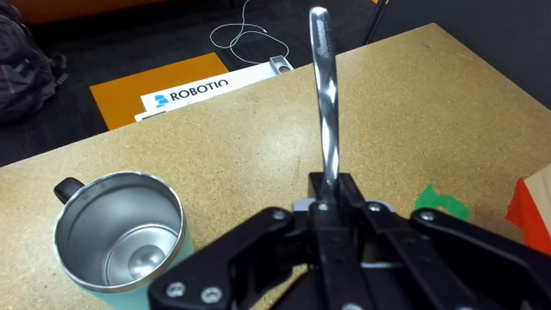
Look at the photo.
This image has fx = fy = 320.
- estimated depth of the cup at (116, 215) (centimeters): 27.9
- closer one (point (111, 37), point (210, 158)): point (210, 158)
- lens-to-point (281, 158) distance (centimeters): 40.7
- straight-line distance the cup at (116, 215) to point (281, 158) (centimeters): 20.2
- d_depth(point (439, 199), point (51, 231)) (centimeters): 9.3
